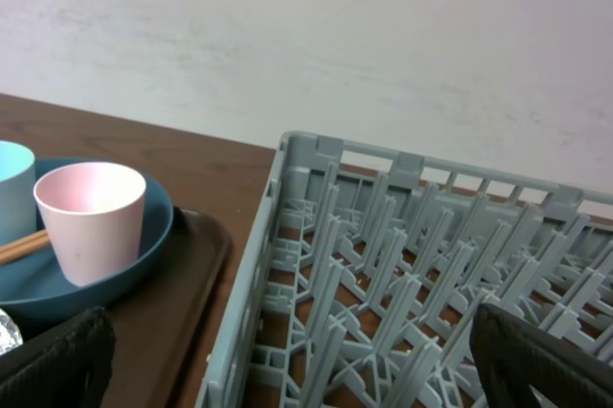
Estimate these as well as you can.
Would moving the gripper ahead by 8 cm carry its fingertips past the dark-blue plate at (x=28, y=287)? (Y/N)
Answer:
N.
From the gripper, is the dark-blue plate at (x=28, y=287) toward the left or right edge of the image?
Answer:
left
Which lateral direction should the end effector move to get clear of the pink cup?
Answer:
right
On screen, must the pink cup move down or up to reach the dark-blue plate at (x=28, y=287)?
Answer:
down
